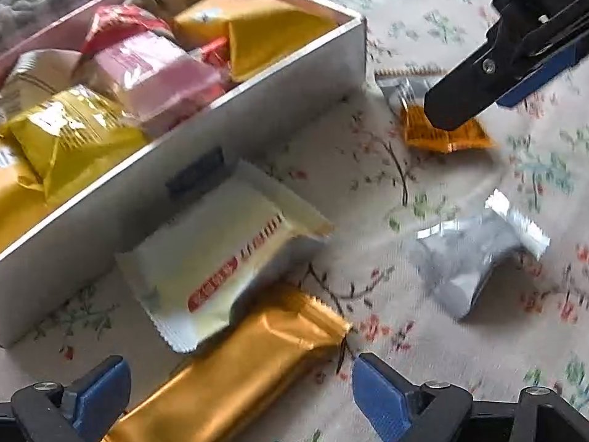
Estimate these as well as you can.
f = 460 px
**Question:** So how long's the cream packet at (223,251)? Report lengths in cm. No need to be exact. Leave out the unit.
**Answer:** 9

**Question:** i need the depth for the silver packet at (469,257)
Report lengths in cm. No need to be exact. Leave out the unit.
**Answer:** 17

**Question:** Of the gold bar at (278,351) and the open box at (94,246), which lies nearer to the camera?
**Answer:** gold bar

